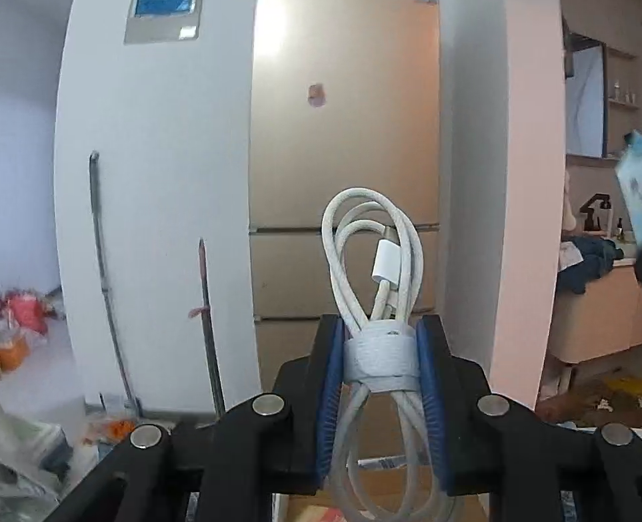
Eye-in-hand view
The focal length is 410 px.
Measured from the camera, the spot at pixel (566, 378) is 1.78m away.
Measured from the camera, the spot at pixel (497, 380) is 1.34m away.
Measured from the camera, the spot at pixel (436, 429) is 0.08m away.
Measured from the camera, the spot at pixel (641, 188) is 0.12m away.
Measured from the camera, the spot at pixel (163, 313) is 1.63m away.
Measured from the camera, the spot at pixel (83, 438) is 1.47m away.
